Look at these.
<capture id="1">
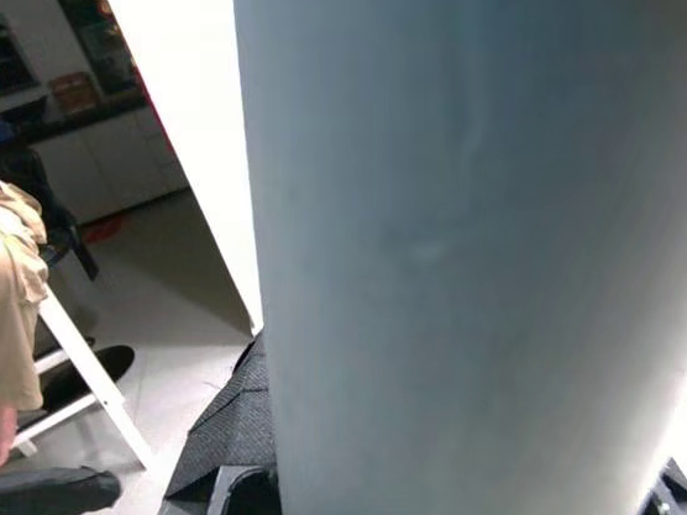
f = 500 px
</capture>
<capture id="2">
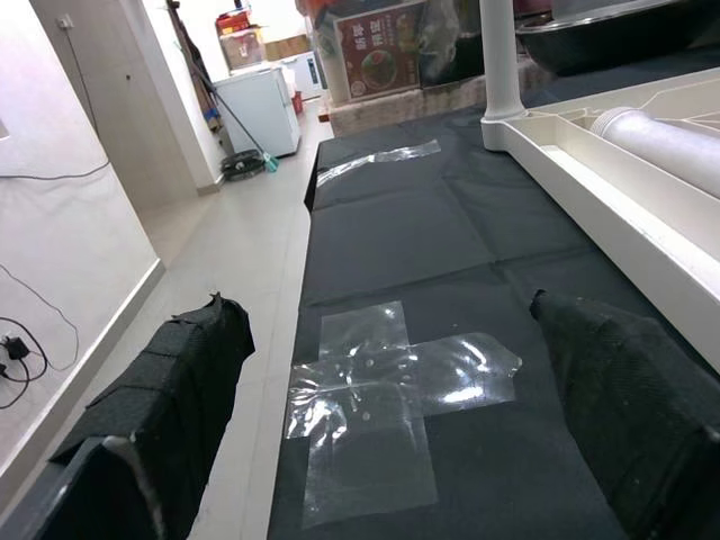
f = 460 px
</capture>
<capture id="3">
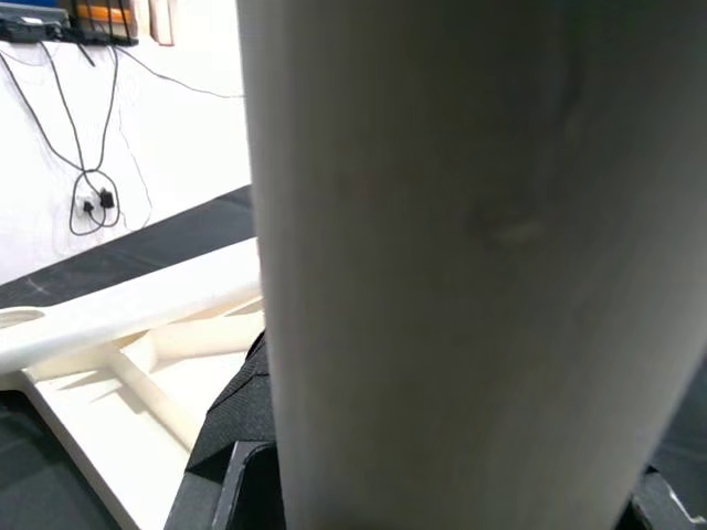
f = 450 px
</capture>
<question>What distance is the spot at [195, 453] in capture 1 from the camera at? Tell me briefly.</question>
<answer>Somewhere near 73 millimetres.</answer>
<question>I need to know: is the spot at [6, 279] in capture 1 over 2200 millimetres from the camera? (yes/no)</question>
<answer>No.</answer>
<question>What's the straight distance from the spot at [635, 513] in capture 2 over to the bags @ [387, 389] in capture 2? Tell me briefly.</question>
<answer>It's about 170 millimetres.</answer>
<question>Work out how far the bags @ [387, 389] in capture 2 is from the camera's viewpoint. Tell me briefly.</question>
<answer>The bags @ [387, 389] in capture 2 sits about 235 millimetres away.</answer>
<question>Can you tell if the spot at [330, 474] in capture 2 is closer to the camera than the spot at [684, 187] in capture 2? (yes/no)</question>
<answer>Yes.</answer>
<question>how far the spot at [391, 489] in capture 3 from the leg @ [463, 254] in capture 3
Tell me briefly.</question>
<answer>About 37 millimetres apart.</answer>
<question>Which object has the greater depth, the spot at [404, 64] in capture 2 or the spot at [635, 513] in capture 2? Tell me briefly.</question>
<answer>Probably the spot at [404, 64] in capture 2.</answer>
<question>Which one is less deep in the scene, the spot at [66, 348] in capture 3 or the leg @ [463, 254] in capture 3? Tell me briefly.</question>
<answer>Should be the leg @ [463, 254] in capture 3.</answer>
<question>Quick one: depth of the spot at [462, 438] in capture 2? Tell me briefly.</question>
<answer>199 millimetres, roughly.</answer>
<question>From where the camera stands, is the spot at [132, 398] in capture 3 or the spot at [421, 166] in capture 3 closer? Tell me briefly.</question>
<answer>The spot at [421, 166] in capture 3, it seems.</answer>
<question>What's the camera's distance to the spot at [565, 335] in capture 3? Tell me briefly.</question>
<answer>Its depth is about 54 millimetres.</answer>
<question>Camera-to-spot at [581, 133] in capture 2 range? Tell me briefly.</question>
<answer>Approximately 421 millimetres.</answer>
